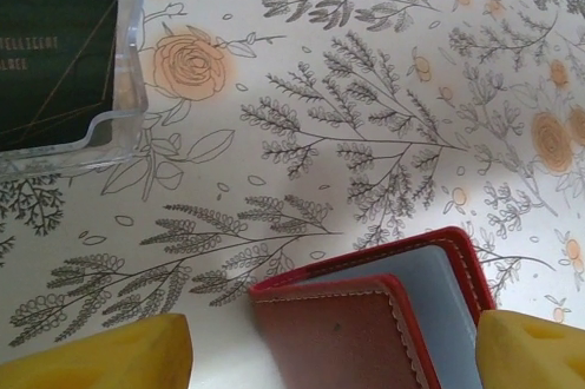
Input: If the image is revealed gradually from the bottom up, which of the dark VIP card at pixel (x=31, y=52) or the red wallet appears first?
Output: the red wallet
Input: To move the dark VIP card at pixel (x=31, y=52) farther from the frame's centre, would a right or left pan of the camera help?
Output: right
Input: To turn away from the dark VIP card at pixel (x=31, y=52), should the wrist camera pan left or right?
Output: right
